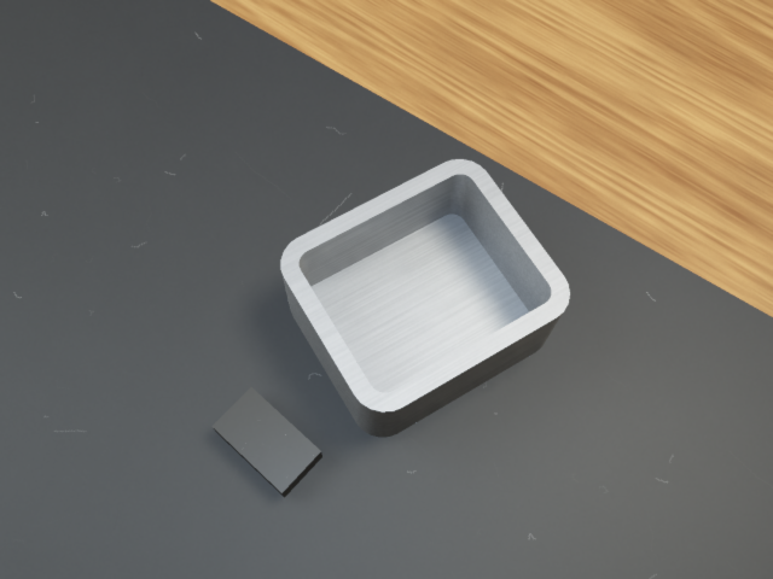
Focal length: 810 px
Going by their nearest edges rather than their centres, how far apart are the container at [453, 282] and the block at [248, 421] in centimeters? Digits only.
1.9
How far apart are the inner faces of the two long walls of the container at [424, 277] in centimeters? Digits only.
6.5
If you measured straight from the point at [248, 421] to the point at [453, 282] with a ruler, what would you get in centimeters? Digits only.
10.4
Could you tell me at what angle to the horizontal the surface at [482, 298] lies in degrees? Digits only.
0
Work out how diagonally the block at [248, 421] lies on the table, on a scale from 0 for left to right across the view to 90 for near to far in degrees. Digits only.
42
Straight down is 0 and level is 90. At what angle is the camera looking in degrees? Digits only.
23
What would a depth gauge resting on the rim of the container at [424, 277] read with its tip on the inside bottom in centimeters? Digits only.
3.4
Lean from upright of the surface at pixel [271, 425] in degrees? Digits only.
90
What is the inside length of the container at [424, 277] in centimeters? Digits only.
8.0
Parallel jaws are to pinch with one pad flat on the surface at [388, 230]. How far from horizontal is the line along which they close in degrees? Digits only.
0
